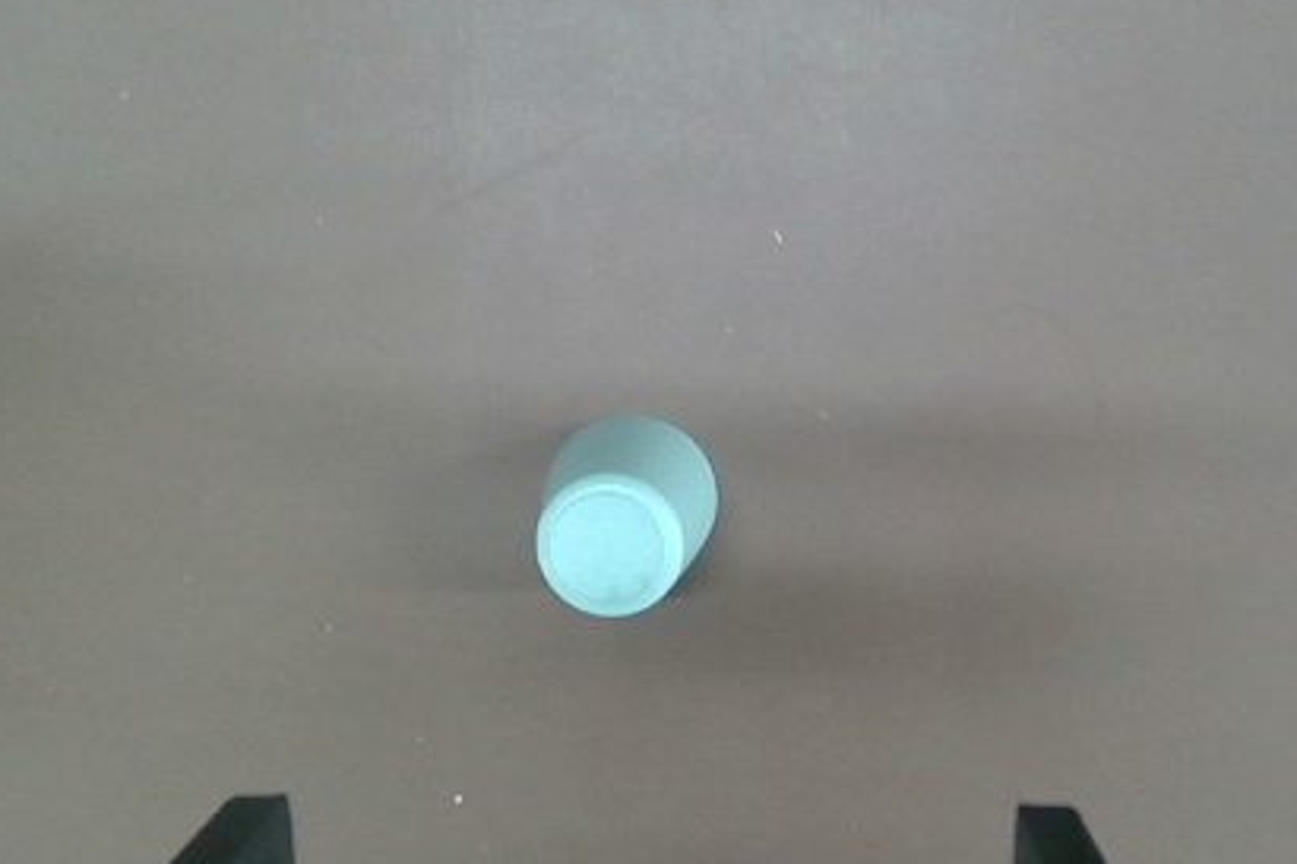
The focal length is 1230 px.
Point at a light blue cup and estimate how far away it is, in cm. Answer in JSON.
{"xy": [631, 495], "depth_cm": 46.1}
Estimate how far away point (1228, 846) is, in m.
0.568
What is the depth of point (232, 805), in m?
0.151
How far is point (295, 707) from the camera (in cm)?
56.5
